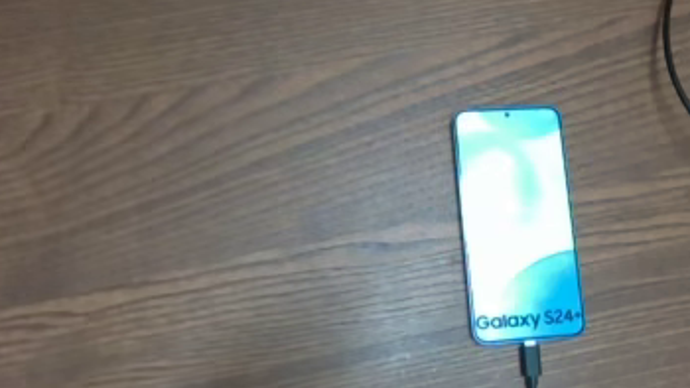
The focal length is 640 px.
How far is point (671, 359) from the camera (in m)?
0.431
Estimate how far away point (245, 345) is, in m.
0.404
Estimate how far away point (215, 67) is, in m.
0.430
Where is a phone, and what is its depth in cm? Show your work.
Location: (517, 225)
Edge pixels: (504, 108), (530, 341)
Size in pixels = √((530 − 504)² + (341 − 108)²) = 234 px
Real size ≈ 15.8 cm
Distance = focal length × real size / size in pixels = 640 × 15.8 / 234 = 43.2 cm
